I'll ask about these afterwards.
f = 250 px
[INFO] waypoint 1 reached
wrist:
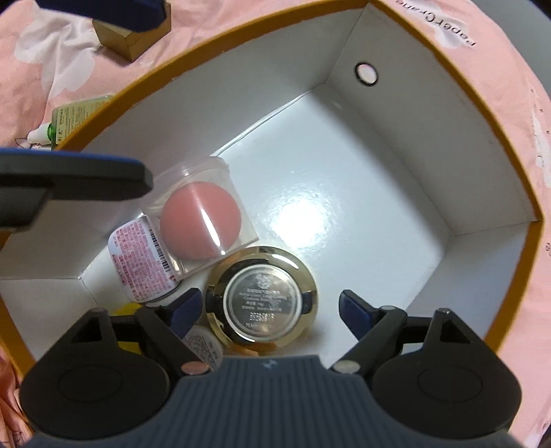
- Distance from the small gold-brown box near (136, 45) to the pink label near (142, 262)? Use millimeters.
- They're about 202 millimetres apart.
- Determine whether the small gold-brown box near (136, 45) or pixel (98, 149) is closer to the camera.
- It looks like pixel (98, 149) is nearer.
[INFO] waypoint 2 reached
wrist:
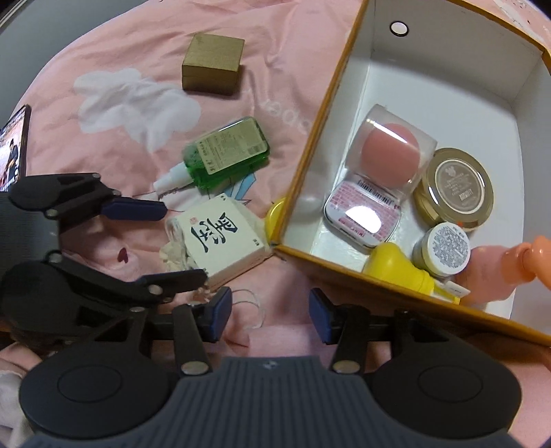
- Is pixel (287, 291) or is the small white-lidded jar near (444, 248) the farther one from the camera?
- Looks like pixel (287, 291).
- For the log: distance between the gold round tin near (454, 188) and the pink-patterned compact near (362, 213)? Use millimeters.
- They're about 88 millimetres apart.
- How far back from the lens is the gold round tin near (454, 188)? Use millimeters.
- Somewhere near 174 millimetres.
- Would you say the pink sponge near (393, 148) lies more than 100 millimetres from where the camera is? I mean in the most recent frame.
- Yes
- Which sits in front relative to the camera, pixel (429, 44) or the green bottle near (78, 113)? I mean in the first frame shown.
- I'd say pixel (429, 44).
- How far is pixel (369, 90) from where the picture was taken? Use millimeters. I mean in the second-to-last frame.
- Depth: 181 millimetres.
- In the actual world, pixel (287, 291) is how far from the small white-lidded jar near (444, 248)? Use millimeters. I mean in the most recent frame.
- I'd say 128 millimetres.
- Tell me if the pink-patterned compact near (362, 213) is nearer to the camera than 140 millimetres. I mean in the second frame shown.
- No
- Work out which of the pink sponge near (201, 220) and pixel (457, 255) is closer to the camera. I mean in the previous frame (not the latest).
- The pink sponge near (201, 220) is nearer the lens.
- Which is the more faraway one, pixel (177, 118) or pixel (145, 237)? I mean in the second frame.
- Pixel (177, 118), by depth.
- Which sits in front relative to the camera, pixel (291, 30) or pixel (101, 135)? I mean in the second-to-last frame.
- That's pixel (101, 135).
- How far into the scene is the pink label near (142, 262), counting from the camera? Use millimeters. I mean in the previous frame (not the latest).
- 170 millimetres or so.
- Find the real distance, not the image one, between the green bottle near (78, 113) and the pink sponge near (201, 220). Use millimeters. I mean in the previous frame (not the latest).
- They're about 161 millimetres apart.
